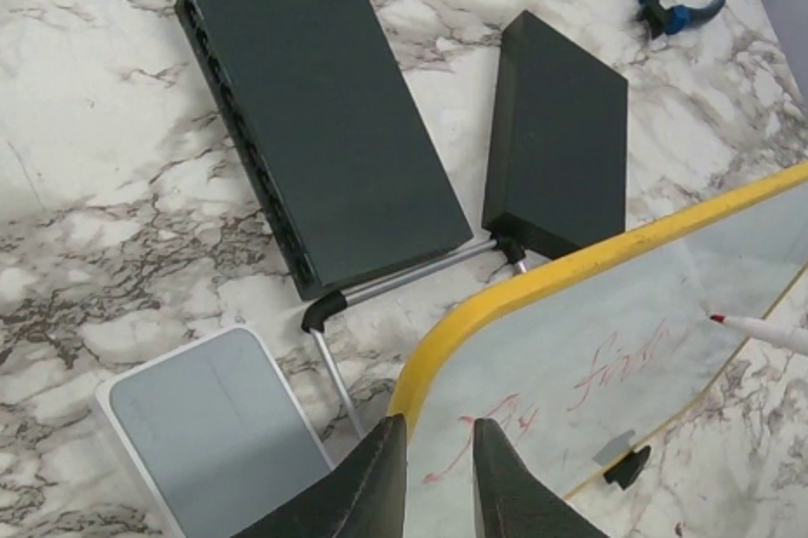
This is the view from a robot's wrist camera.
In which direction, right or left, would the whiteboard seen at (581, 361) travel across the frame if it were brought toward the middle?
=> Left.
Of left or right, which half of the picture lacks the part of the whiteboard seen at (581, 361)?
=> Left.
